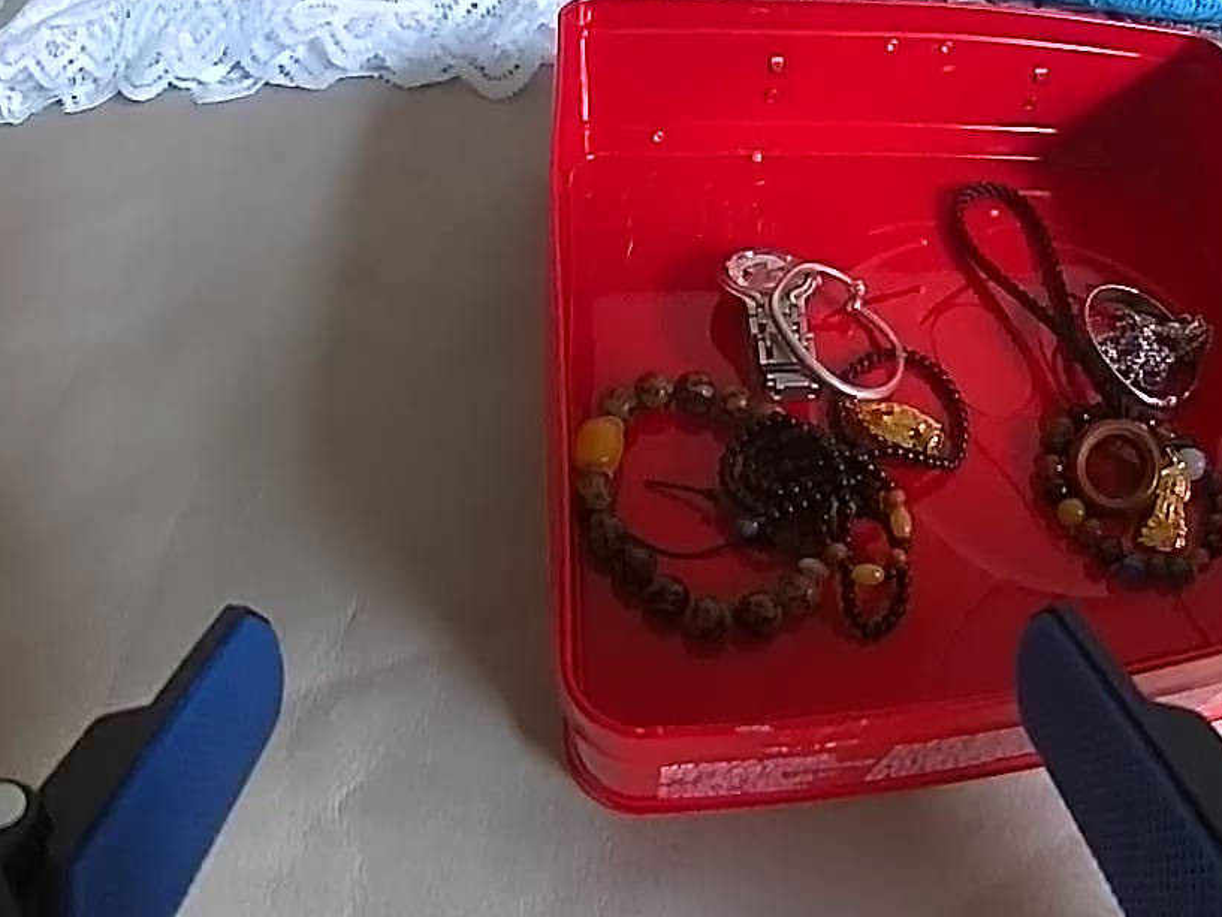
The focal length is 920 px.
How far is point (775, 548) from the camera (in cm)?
23.1
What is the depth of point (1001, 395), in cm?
26.6
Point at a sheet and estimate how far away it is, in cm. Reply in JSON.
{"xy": [66, 388], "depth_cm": 25.6}
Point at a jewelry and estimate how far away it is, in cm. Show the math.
Pixel: (790, 489)
Edges: (680, 632), (796, 419)
Span in pixels = √((796 − 680)² + (632 − 419)²) = 243 px
Real span ≈ 6.4 cm
Distance = focal length × real span / span in pixels = 920 × 6.4 / 243 = 24.2 cm
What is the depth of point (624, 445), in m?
0.247
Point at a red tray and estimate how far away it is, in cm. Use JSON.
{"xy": [706, 124], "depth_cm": 32.0}
